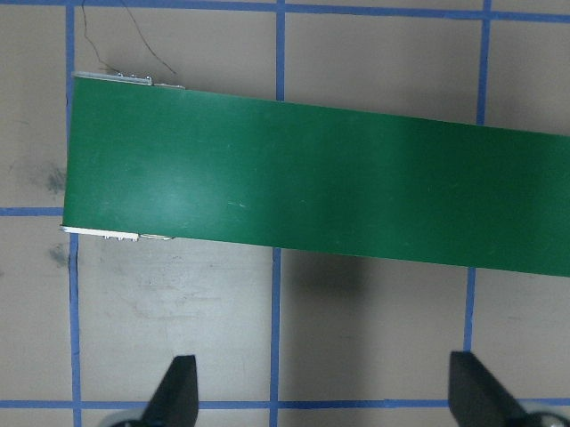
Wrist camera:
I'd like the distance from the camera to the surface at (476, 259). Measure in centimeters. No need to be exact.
44
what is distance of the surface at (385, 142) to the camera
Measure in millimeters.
430
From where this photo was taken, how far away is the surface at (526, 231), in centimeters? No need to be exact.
44
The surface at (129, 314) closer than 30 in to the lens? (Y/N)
Y
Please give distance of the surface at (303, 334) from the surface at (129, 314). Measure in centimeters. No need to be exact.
21
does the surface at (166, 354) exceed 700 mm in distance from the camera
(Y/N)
N
